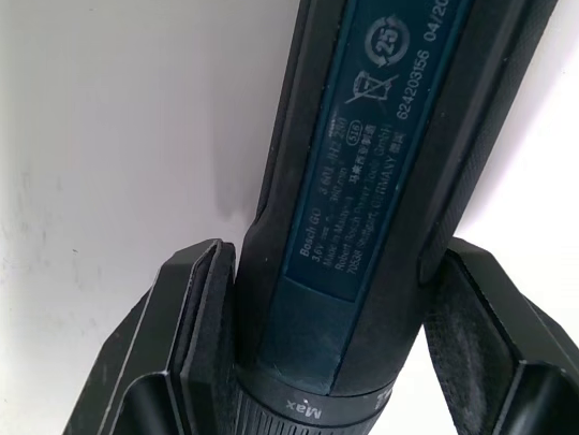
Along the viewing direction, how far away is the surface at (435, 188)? Approximately 6.5 centimetres.
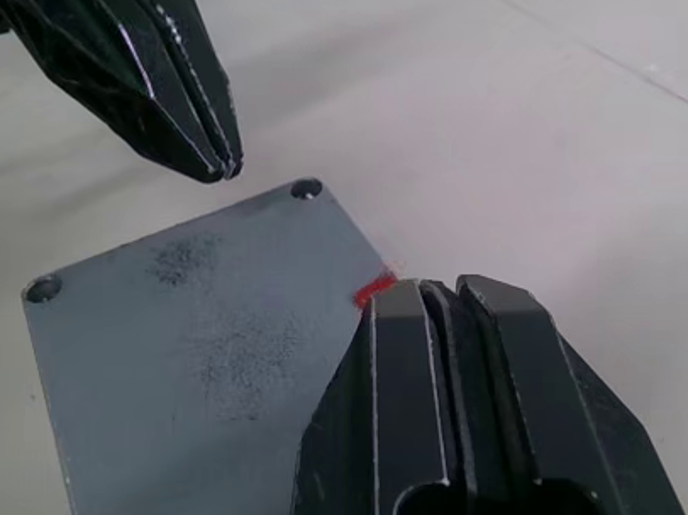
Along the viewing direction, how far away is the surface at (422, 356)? Approximately 7.1 centimetres.
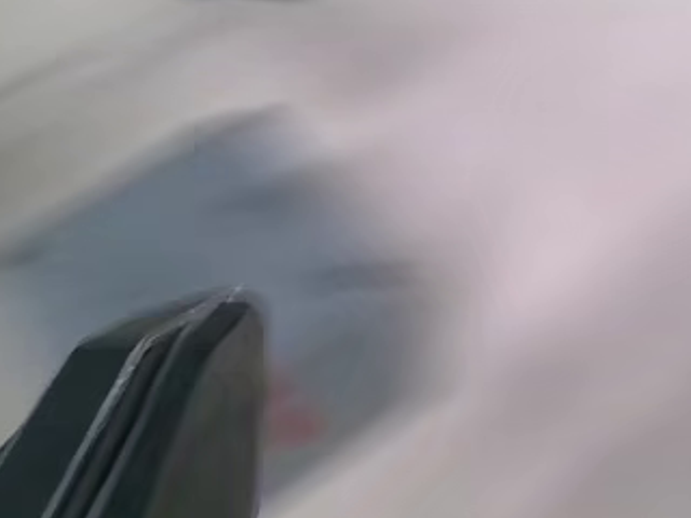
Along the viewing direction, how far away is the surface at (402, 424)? Approximately 21.6 centimetres.
